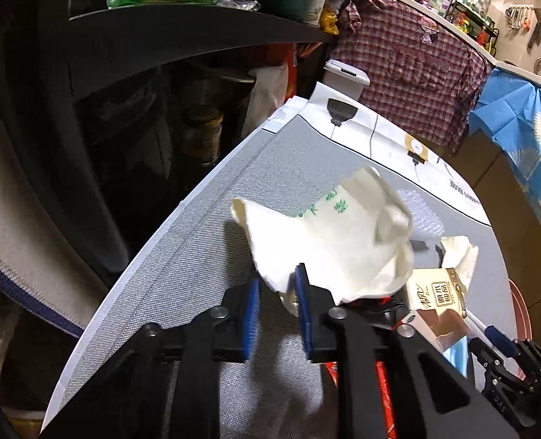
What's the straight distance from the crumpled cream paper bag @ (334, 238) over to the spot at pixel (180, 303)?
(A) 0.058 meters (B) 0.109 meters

B

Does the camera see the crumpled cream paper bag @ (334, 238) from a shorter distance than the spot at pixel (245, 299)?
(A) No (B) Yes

A

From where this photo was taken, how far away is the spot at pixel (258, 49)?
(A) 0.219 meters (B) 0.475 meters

B

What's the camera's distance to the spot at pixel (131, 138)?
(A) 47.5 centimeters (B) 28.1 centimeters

B

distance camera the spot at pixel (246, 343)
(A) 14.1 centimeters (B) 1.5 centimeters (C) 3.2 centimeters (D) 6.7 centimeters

D

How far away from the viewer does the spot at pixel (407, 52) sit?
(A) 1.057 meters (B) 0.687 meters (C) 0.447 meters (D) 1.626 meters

B

